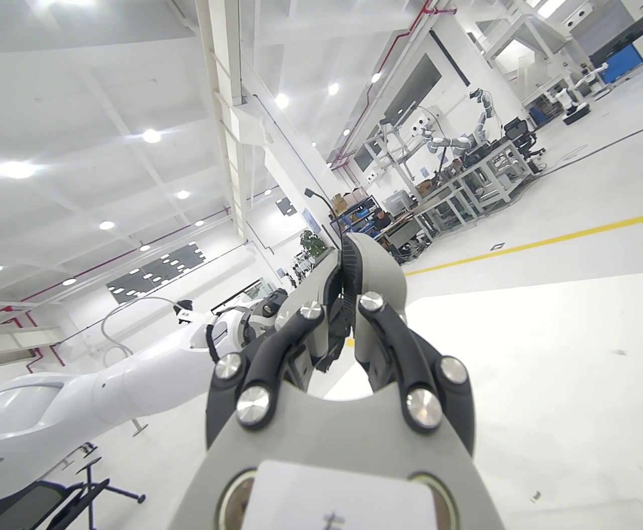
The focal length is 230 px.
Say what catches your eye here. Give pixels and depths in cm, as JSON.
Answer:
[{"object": "white label", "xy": [341, 502], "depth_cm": 4.3}]

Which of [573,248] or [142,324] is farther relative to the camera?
[142,324]

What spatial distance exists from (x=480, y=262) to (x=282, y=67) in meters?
3.92

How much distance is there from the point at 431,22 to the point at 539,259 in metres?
4.79

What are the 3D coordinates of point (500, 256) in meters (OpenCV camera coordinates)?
(1.612, 0.083, 2.260)

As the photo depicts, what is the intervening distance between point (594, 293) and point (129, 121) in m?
4.53

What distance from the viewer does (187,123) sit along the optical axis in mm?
3505

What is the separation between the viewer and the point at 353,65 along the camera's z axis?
430.7 cm

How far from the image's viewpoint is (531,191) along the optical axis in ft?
10.64

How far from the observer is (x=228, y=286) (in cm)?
575.3

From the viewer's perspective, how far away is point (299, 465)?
0.162 feet

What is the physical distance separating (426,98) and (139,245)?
7358 millimetres

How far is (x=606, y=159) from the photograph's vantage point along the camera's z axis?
8.605ft

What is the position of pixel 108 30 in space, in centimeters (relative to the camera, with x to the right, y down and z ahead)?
(-231.6, -216.9, 220.8)

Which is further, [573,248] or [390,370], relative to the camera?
[573,248]

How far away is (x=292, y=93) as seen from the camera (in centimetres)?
394.7

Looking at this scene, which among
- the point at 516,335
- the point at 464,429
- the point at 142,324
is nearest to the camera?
the point at 464,429

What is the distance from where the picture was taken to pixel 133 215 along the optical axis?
4.43 meters
